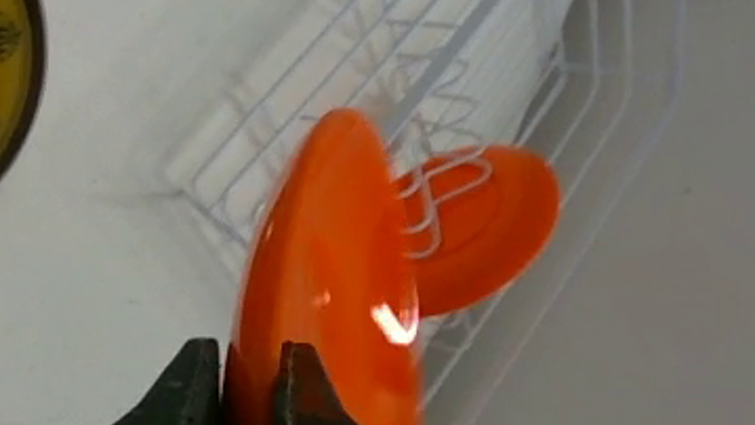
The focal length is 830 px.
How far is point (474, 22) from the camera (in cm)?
42.4
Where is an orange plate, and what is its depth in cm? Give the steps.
Location: (495, 194)
Endpoints: (467, 150), (498, 288)
Span in pixels = √((498 − 467)² + (288 − 150)²) = 141 px
True span ≈ 9.2 cm
Depth = focal length × true span / span in pixels = 830 × 9.2 / 141 = 54.2 cm
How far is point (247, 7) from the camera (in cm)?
43.6
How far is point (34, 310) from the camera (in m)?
0.406
